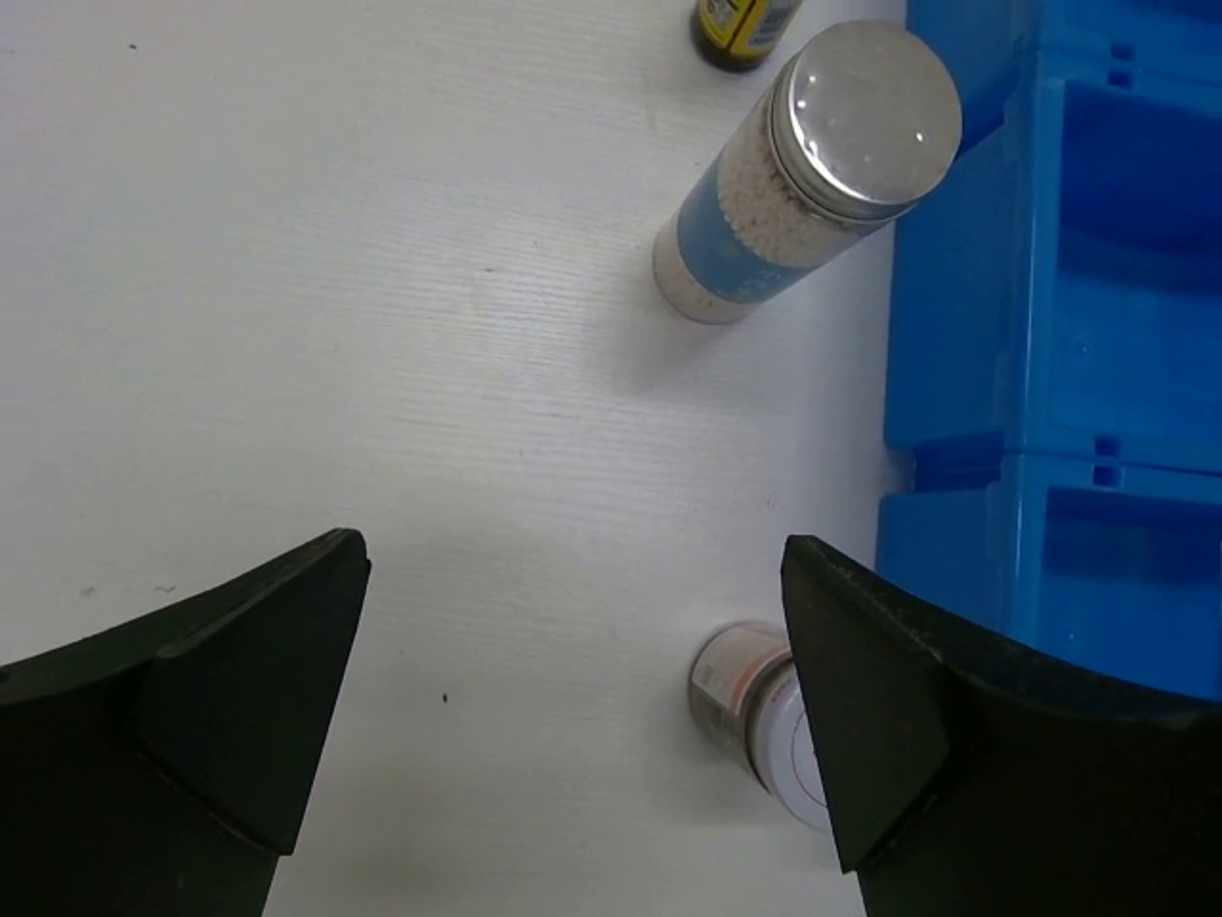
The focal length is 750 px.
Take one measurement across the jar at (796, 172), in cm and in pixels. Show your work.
Actual size ≈ 5.3 cm
Endpoints: (744, 120), (860, 236)
Size in the image = √((860 - 744)² + (236 - 120)²) = 164 px
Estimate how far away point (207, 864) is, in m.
0.09
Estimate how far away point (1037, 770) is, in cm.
6.3
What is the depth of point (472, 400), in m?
0.34
